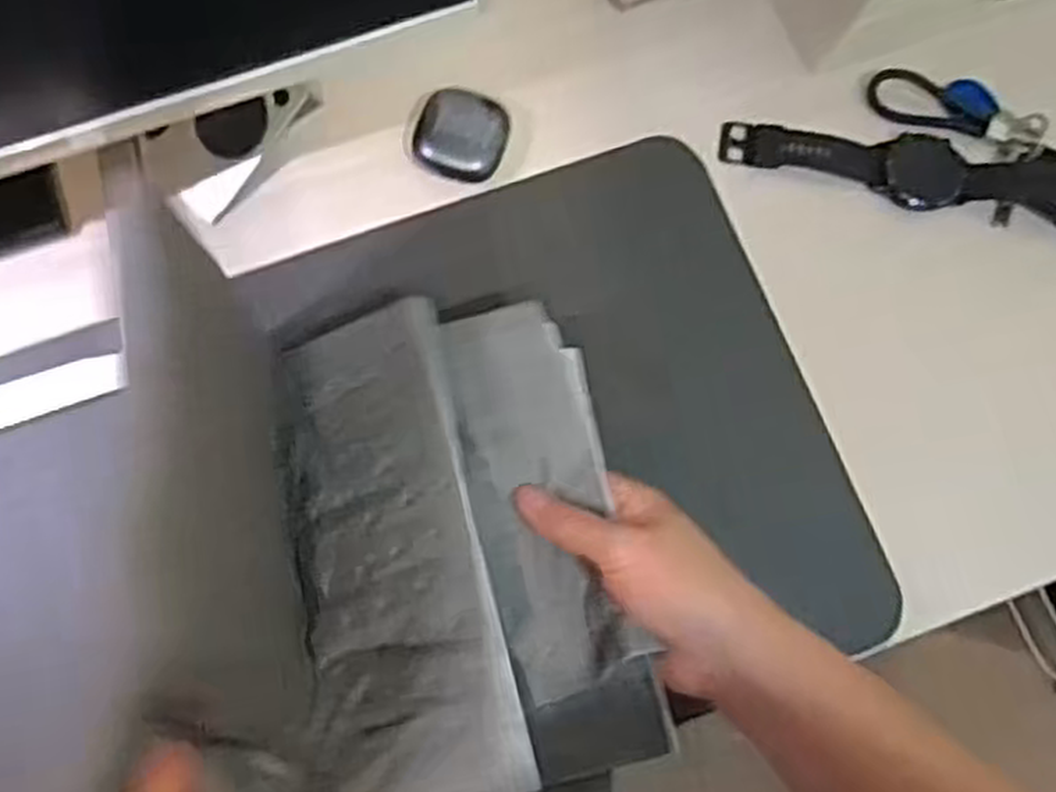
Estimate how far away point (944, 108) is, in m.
0.543
